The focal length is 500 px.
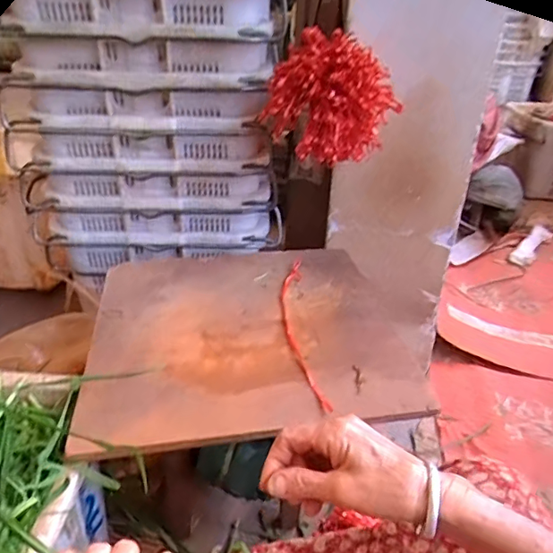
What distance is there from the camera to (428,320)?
1.23 metres

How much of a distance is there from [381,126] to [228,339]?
567 millimetres

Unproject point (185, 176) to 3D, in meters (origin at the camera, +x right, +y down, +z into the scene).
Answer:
(-0.200, -0.219, 1.099)

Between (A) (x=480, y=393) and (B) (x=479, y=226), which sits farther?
(B) (x=479, y=226)

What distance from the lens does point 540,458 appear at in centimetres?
107.4

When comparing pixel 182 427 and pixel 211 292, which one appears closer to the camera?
pixel 182 427

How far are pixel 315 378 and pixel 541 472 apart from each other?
27.59 inches

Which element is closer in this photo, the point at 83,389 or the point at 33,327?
the point at 83,389

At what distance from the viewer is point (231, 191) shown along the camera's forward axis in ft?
3.73

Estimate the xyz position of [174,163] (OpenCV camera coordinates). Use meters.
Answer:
(-0.222, -0.245, 1.083)

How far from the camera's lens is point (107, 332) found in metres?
0.74

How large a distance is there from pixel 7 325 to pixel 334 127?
1230mm

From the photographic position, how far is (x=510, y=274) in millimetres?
1949

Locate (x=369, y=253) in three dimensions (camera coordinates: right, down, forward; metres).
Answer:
(0.227, -0.056, 1.227)

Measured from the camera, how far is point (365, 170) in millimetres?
1057

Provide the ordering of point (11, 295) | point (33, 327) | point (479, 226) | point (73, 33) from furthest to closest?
point (479, 226), point (11, 295), point (33, 327), point (73, 33)

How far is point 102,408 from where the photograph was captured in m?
0.61

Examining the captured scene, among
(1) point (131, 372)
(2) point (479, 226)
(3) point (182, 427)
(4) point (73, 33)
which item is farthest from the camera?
(2) point (479, 226)

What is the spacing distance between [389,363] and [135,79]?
74.2 centimetres

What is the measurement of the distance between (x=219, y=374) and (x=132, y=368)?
121 mm

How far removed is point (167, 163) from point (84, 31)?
28.7 cm

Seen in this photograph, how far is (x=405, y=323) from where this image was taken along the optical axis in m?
1.23

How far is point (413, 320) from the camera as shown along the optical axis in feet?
4.02
